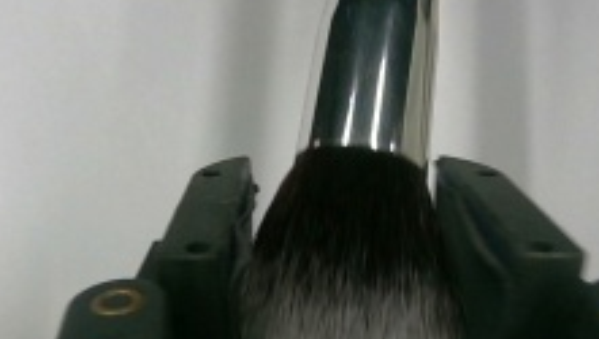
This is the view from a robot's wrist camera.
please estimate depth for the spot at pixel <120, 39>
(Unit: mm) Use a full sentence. The camera sees the spot at pixel <120, 39> at a depth of 239 mm.
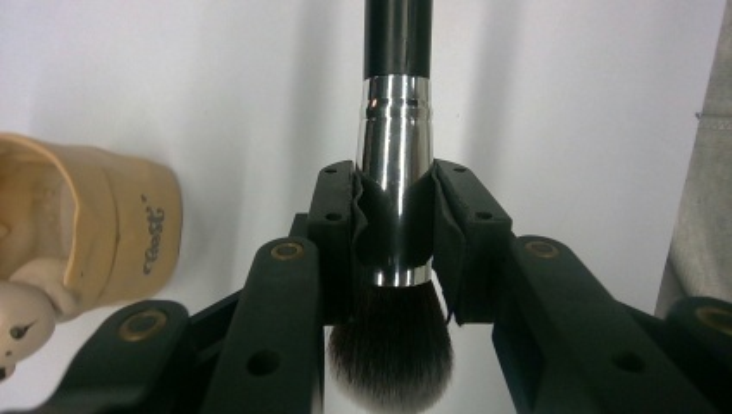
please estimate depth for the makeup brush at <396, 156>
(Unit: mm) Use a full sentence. The camera sees the makeup brush at <396, 156> at a depth of 85 mm.
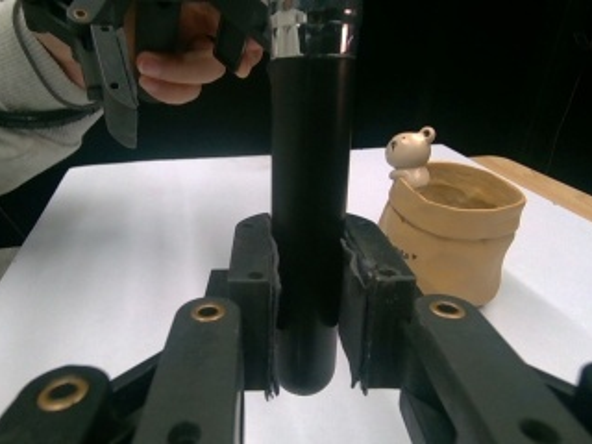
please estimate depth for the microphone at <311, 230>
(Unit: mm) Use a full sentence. The camera sees the microphone at <311, 230> at a depth of 88 mm.
